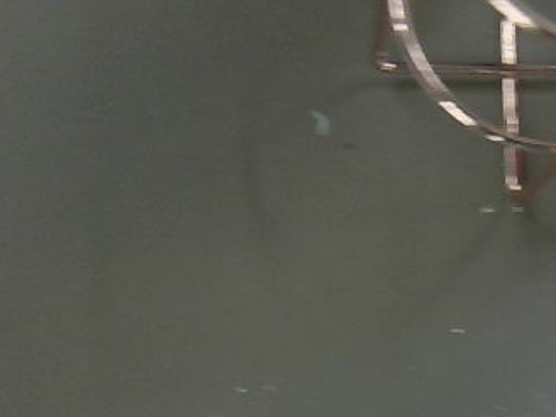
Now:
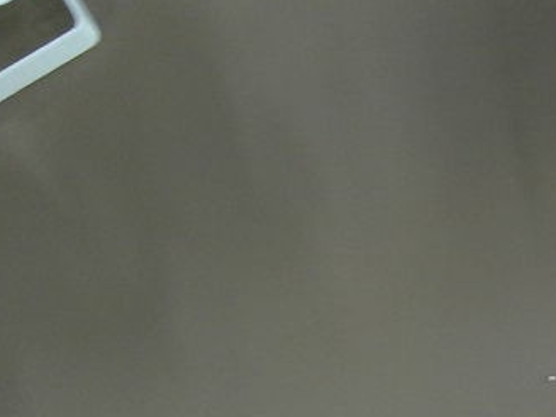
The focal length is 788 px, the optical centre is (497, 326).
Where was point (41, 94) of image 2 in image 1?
out of view
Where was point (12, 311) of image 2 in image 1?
out of view
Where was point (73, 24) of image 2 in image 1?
out of view
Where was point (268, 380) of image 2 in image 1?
out of view
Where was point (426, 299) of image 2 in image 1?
out of view
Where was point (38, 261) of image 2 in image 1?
out of view
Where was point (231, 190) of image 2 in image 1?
out of view
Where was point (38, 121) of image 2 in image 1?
out of view
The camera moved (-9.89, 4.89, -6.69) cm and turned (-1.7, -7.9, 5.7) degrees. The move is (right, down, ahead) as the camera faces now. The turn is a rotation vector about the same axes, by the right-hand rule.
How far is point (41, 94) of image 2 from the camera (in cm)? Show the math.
Same point in image 1: out of view, so can't triangulate
Estimated depth: about 31.3 cm
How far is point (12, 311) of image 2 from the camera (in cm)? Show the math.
Same point in image 1: out of view, so can't triangulate
Estimated depth: about 30.8 cm
